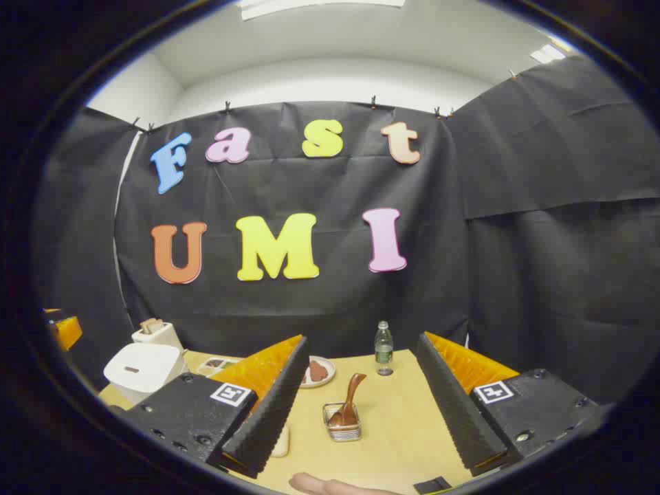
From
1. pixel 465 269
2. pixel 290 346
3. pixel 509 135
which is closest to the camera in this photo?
pixel 290 346

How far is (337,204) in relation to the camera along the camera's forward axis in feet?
3.076

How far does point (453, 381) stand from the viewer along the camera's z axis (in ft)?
0.238

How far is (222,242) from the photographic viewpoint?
88.0 cm

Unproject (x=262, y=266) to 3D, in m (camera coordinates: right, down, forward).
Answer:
(-0.287, 0.088, 0.899)

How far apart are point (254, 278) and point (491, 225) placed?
1.065 meters

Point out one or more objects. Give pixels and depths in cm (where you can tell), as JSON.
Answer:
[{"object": "toaster", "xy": [157, 333]}, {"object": "plate", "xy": [331, 373], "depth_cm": 63.9}, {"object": "bottle", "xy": [383, 347], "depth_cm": 61.9}, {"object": "chopstick holder", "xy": [342, 421]}]

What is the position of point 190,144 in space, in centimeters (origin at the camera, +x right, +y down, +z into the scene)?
(-74.6, -59.4, 84.0)

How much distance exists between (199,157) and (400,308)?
4.133 feet

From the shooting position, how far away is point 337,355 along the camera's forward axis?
0.876 metres

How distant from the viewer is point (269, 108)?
2.928 feet

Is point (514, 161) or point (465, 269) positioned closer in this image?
point (514, 161)

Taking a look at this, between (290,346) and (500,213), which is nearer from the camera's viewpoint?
(290,346)

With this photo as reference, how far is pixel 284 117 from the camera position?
0.907 meters

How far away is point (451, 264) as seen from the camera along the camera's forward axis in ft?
3.014

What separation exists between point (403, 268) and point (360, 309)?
0.277 meters

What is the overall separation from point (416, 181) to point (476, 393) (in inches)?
40.58

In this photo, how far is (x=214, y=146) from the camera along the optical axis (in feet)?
2.837
